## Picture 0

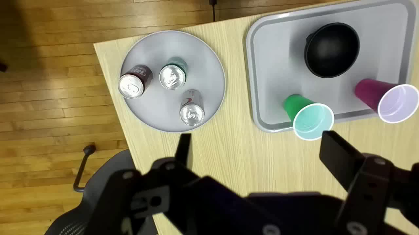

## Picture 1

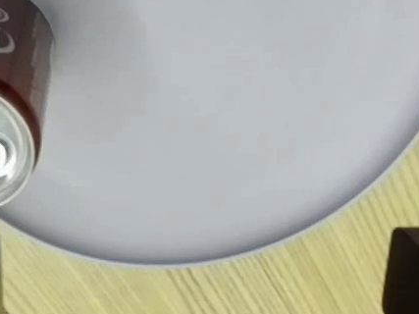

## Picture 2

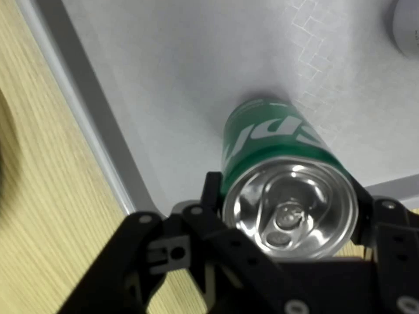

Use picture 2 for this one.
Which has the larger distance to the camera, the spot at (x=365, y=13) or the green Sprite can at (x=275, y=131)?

the spot at (x=365, y=13)

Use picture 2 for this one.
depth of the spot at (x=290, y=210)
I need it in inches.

5.5 in

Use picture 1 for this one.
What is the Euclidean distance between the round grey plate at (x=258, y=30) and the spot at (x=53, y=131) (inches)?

4.4 in

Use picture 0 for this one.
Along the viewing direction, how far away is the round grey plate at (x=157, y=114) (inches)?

25.2 in

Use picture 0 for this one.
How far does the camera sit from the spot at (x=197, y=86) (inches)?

24.3 in

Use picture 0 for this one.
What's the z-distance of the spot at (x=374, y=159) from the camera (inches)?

4.4 in

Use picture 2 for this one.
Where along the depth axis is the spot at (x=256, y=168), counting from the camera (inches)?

5.3 in

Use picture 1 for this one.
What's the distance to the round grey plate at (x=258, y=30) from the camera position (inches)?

13.8 in

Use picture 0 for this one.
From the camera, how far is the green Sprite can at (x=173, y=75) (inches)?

19.6 in

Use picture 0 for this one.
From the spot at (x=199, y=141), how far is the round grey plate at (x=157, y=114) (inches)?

5.6 in

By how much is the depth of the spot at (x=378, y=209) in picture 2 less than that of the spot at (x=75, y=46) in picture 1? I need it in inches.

8.6 in

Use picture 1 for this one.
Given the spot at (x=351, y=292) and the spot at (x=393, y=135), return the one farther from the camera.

the spot at (x=351, y=292)

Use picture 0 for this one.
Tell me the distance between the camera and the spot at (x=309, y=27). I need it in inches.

22.6 in

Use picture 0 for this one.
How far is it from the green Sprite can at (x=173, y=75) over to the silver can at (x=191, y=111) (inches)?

3.5 in

